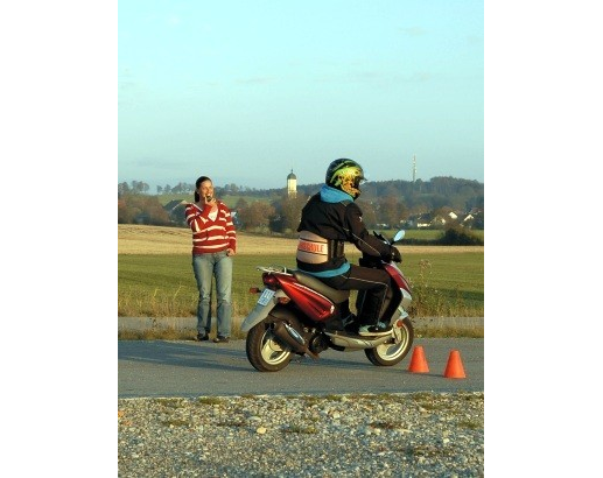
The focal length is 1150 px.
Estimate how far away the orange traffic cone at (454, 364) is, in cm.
1200.0
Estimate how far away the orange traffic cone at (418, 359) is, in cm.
1232.0
